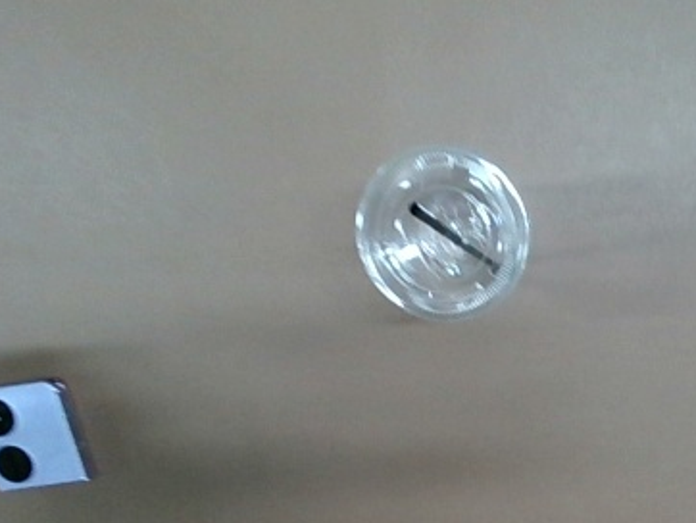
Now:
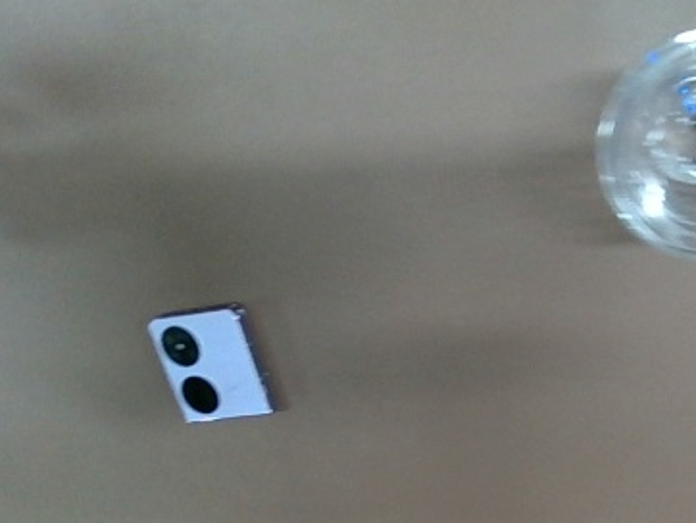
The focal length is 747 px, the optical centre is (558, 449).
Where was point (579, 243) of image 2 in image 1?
[373, 323]
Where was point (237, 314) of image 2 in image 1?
[56, 387]
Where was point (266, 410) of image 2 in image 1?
[82, 477]
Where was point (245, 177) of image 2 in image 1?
[69, 265]
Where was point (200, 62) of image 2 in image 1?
[30, 166]
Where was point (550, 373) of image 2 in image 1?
[353, 437]
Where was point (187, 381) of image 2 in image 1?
[1, 451]
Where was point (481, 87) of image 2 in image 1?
[284, 194]
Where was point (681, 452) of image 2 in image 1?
[473, 505]
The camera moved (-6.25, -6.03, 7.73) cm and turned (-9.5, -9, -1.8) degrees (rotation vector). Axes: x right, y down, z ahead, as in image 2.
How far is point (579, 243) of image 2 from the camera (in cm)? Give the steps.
Same point in image 1: (373, 323)
Lens distortion: small
With the camera's turn undone = (373, 323) rotated by (9.5, 9, 1.8) degrees = (495, 192)
Shift in x = 495 − 579 = -84 px
Pixels from centre = 495 − 558 = -63 px
Depth = (focal length × move right − pixels from centre × move ahead) / shift = (747 × (-6.25) − (-63) × 7.73) / (-84) = (-4668.75 − (-486.99)) / (-84) = -4181.76 / (-84) = 49.8 cm
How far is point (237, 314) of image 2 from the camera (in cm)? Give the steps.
Same point in image 1: (56, 387)
Lens distortion: small
With the camera's turn undone = (56, 387) rotated by (9.5, 9, 1.8) degrees = (204, 257)
Shift in y = 257 − 314 = -57 px
Pixels from centre = 257 − 449 = -192 px
Depth = (focal length × move down − pixels from centre × move ahead) / shift = (747 × (-6.03) − (-192) × 7.73) / (-57) = (-4504.41 − (-1484.16)) / (-57) = -3020.25 / (-57) = 53.0 cm
